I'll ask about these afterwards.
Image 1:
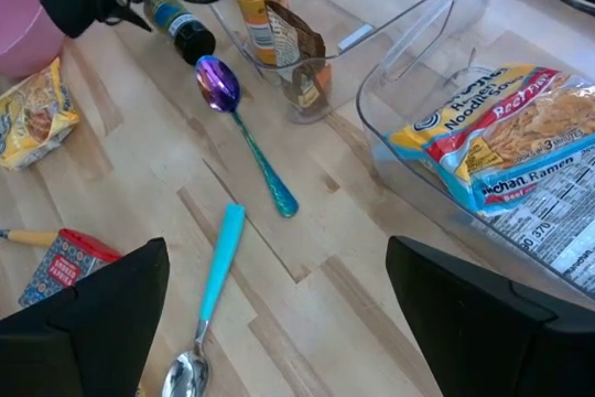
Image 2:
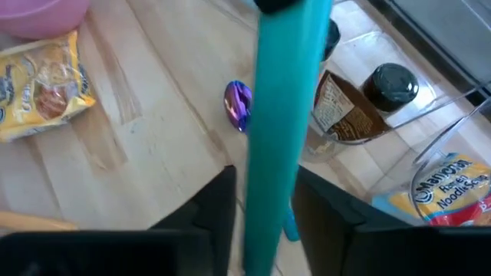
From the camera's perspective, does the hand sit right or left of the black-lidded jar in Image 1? right
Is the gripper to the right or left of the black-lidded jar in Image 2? left
